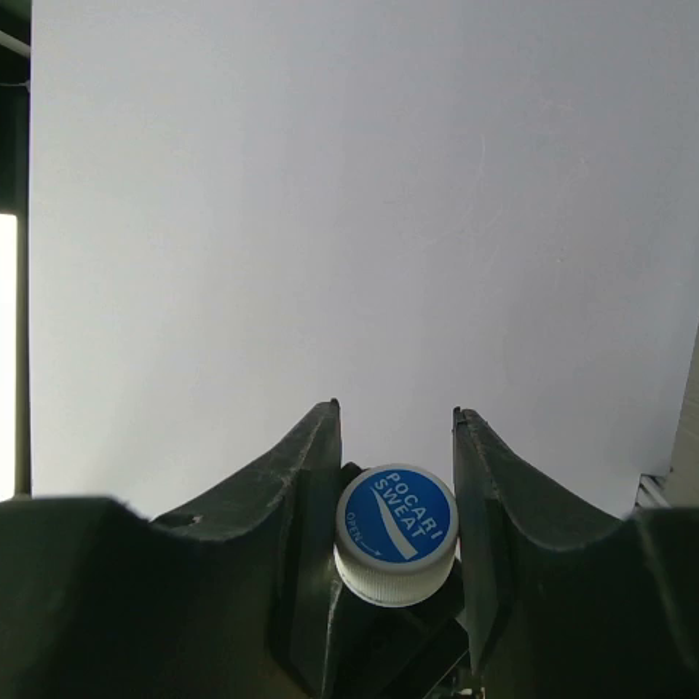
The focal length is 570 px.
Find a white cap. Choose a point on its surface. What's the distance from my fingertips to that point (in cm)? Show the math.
Where the fingertips would meet: pixel (400, 417), depth ~ 14.9 cm
White cap: pixel (398, 513), depth ~ 13.3 cm
Forward = object depth - fingertip depth = 13.3 - 14.9 = -1.6 cm
Right of the fingertips ~ 0.0 cm
Down from the fingertips ~ 2.0 cm
Straight-line distance = sqrt(forward**2 + right**2 + down**2) = sqrt((-1.6)**2 + 0.0**2 + 2.0**2) = 2.6 cm
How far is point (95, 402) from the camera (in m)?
0.86
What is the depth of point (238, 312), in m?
0.82
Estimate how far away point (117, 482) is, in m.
0.89
